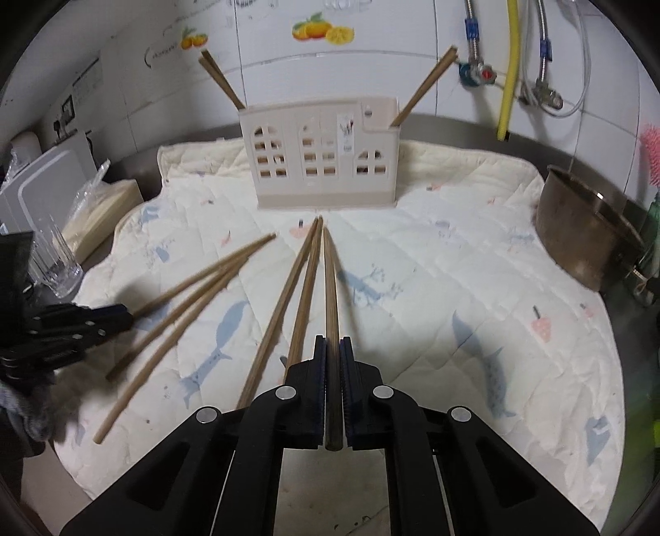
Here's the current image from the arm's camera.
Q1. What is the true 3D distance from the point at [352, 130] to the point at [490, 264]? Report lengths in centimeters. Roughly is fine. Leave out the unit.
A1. 21

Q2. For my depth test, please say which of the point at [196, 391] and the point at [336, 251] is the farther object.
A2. point at [336, 251]

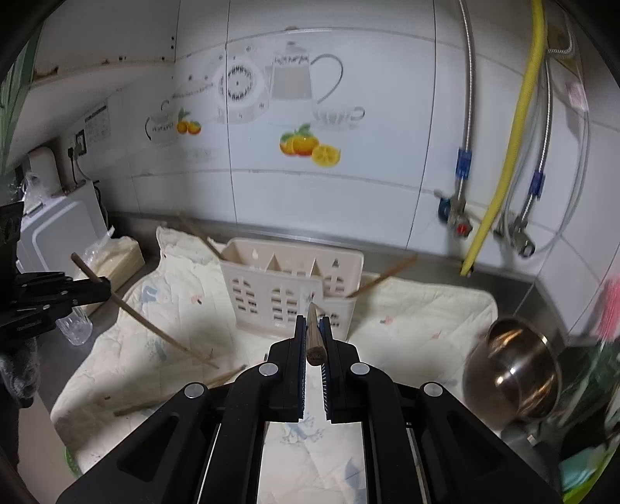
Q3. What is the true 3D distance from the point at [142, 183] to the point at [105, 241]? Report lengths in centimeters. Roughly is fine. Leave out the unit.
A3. 17

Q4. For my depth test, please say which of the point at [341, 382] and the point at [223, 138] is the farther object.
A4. point at [223, 138]

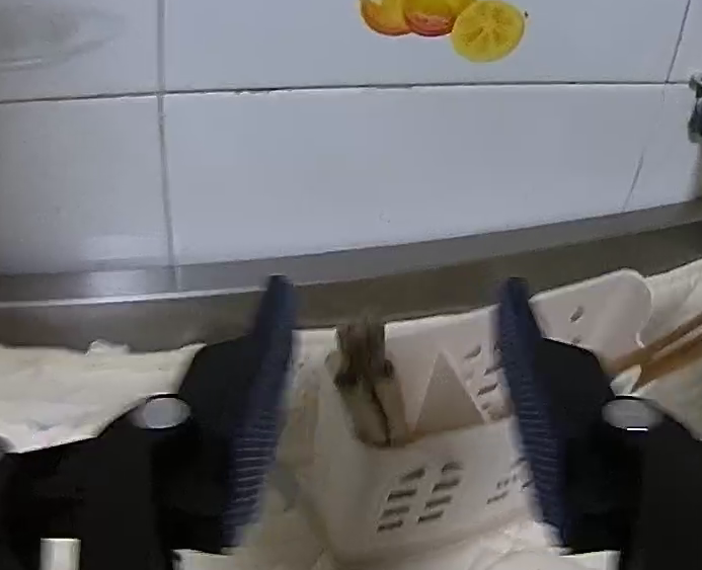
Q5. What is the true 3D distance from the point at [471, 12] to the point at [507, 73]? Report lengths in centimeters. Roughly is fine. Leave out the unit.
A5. 5

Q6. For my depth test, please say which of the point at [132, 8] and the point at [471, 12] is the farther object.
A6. point at [471, 12]

